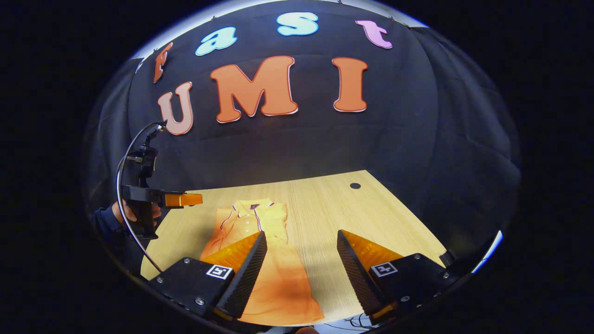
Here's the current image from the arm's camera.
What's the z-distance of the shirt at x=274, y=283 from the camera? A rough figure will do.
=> That's 26 centimeters.
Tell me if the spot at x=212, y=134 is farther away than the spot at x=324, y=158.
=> Nope.
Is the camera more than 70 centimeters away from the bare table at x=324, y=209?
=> Nope.
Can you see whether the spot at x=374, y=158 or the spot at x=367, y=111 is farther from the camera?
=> I'd go with the spot at x=374, y=158.
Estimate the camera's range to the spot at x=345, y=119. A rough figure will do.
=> Roughly 60 centimeters.
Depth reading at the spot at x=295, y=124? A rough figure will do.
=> The spot at x=295, y=124 sits about 60 centimeters away.
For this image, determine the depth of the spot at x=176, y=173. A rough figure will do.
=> 64 centimeters.
